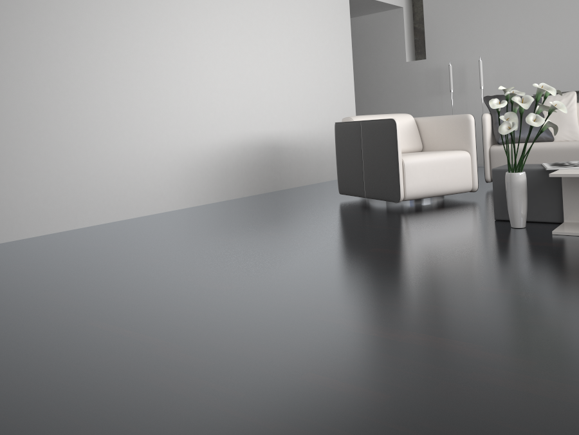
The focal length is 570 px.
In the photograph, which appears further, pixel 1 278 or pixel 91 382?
pixel 1 278

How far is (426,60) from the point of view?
7675 mm

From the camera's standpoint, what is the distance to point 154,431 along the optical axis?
1.30 meters

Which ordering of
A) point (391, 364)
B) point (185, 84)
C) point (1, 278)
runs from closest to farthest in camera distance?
point (391, 364) → point (1, 278) → point (185, 84)

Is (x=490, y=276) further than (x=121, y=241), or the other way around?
(x=121, y=241)

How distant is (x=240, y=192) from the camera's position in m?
5.46

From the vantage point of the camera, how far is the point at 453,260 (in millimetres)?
2563

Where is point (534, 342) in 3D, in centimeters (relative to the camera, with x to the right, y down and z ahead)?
(68, 34, 162)

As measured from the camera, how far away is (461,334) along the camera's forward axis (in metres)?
1.71

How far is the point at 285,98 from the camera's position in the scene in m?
5.89

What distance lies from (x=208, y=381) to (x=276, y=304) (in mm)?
622

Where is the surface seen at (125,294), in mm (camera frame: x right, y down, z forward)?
(-666, 308, 2377)

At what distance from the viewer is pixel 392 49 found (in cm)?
797

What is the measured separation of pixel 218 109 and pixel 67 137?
150cm

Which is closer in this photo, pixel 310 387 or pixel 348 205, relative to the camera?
pixel 310 387

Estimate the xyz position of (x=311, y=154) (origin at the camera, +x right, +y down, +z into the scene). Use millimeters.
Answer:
(240, -699, 6269)

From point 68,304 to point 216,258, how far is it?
817 mm

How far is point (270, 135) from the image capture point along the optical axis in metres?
5.74

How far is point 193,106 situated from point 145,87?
52 cm

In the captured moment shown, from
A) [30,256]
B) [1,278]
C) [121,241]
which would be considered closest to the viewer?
[1,278]

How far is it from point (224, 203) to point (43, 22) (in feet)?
6.89

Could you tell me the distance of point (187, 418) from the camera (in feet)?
4.41

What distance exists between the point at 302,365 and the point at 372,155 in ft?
9.52
